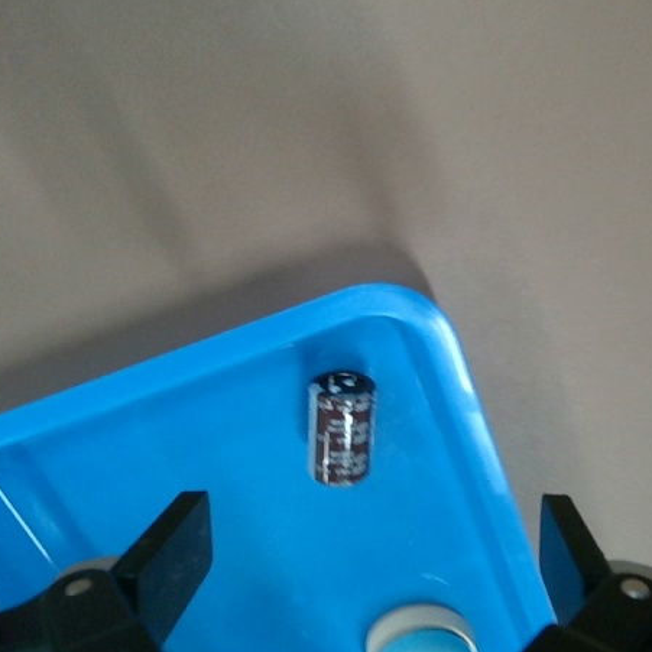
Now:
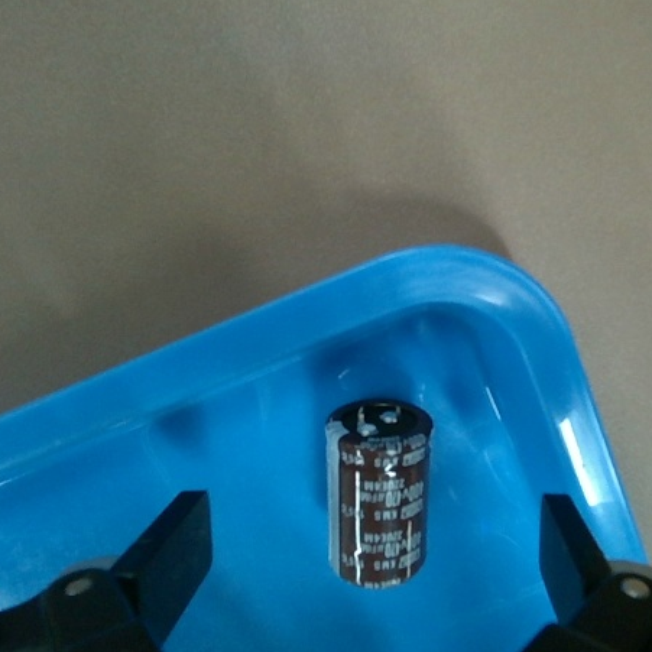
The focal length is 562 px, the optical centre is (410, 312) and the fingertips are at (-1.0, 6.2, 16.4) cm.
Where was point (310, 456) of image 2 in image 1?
[297, 404]
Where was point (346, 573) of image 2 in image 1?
[318, 476]
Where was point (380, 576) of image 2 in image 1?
[340, 478]
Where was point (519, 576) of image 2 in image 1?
[435, 491]
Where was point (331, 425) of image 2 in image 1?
[313, 386]
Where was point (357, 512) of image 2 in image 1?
[326, 438]
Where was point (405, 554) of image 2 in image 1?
[356, 466]
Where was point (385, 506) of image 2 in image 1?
[344, 435]
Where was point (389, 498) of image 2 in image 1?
[347, 430]
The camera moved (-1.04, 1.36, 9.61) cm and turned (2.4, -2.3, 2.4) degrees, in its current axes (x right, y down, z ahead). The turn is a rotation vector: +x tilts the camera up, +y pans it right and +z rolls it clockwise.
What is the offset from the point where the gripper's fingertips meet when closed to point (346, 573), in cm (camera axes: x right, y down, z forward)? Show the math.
In image 1: (318, 476)
Lens distortion: small
With the camera's turn undone = (318, 476) rotated by (-2.4, 2.3, -2.4) degrees = (347, 504)
Disparity in y = 504 - 573 = -69 px
Pixels from centre = 504 - 312 = 192 px
Depth = (focal length × move down - pixels from centre × move ahead) / disparity = (562 × 1.36 - 192 × 9.61) / (-69) = (764.32 - 1845.12) / (-69) = -1080.8 / (-69) = 15.7 cm
Right of the camera = (x - centre x) × depth / focal length = (346 - 410) × 15.7 / 562 = -1.8 cm
Down from the camera = (y - centre y) × depth / focal length = (573 - 312) × 15.7 / 562 = 7.3 cm
From the fingertips = (right, down, depth) - fingertips = (-1.8, 7.3, 15.7) - (-1.0, 6.2, 16.4) = (-0.8, 1.1, -0.7) cm
If I closed now, would that point be between the fingertips? maybe
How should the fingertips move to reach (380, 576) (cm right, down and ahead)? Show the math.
In image 1: (340, 478)
Lens distortion: small
With the camera's turn undone = (340, 478) rotated by (-2.4, 2.3, -2.4) degrees = (370, 506)
Disparity in y = 506 - 576 = -70 px
Pixels from centre = 506 - 312 = 194 px
Depth = (focal length × move down - pixels from centre × move ahead) / disparity = (562 × 1.36 - 194 × 9.61) / (-70) = (764.32 - 1864.34) / (-70) = -1100.02 / (-70) = 15.7 cm
Right of the camera = (x - centre x) × depth / focal length = (380 - 410) × 15.7 / 562 = -0.8 cm
Down from the camera = (y - centre y) × depth / focal length = (576 - 312) × 15.7 / 562 = 7.4 cm
From the fingertips = (right, down, depth) - fingertips = (-0.8, 7.4, 15.7) - (-1.0, 6.2, 16.4) = (0.2, 1.2, -0.7) cm
If I closed now, would that point be between the fingertips? maybe
